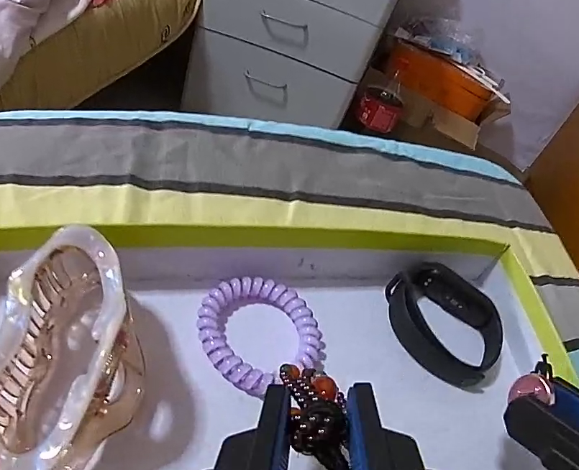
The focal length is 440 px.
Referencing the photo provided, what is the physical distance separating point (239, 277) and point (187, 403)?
6.1 cm

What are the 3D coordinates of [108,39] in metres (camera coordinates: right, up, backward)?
(-0.314, 0.344, -0.671)

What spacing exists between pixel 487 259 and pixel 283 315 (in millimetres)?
122

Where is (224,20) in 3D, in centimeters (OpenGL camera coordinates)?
(-14.2, 46.1, -86.2)

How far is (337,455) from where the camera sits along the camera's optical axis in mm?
111

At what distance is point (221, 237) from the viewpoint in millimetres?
176

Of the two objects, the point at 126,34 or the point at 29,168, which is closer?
the point at 29,168

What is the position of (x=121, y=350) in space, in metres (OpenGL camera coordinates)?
(-0.055, -0.036, -0.133)

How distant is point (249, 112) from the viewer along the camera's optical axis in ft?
3.29

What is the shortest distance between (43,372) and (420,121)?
1.09 m

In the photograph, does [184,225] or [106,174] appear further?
[106,174]

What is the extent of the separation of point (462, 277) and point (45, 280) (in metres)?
0.19

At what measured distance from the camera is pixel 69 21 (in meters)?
0.57

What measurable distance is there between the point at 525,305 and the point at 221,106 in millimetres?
917

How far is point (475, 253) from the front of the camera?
224 millimetres

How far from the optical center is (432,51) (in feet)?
3.47

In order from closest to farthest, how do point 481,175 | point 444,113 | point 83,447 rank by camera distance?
point 83,447, point 481,175, point 444,113

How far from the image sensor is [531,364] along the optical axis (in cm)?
19.9

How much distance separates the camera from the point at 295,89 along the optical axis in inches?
36.73

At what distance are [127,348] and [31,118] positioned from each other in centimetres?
17.5

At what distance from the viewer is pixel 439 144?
3.617ft

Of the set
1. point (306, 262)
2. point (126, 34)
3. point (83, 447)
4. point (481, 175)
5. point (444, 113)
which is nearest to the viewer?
point (83, 447)

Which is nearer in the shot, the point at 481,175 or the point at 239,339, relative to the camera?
the point at 239,339
